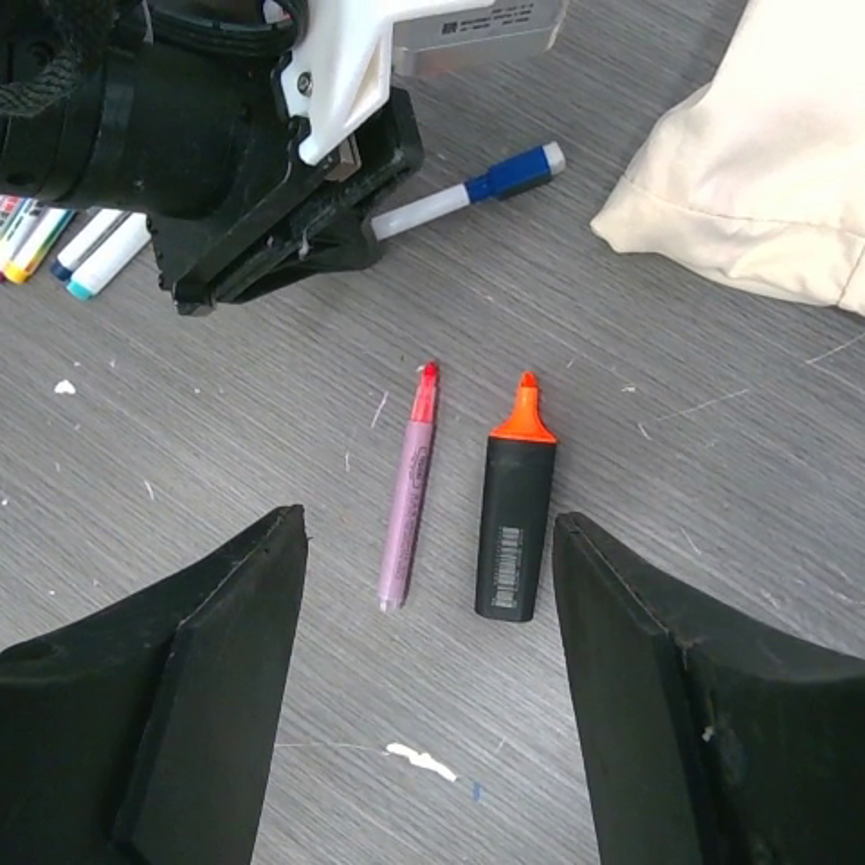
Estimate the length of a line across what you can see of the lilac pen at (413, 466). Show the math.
Real span: about 10.6 cm
Opposite edges: (388, 612), (431, 363)
Span in pixels = sqrt((431 - 388)^2 + (612 - 363)^2) = 253 px
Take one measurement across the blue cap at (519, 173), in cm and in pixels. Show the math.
Real span: about 4.1 cm
Opposite edges: (467, 194), (563, 156)
Span in pixels = sqrt((563 - 467)^2 + (194 - 156)^2) = 103 px
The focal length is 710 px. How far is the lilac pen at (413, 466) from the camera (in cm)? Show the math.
Distance = focal length * real span / span in pixels = 710 * 10.6 / 253 = 29.7 cm
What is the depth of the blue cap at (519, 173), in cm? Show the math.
Distance = focal length * real span / span in pixels = 710 * 4.1 / 103 = 28.3 cm
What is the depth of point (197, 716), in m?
0.084
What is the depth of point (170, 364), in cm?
32.2
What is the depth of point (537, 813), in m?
0.291
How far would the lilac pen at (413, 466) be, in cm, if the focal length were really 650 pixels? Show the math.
Distance = focal length * real span / span in pixels = 650 * 10.6 / 253 = 27.2 cm
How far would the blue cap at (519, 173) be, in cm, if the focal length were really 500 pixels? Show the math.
Distance = focal length * real span / span in pixels = 500 * 4.1 / 103 = 19.9 cm
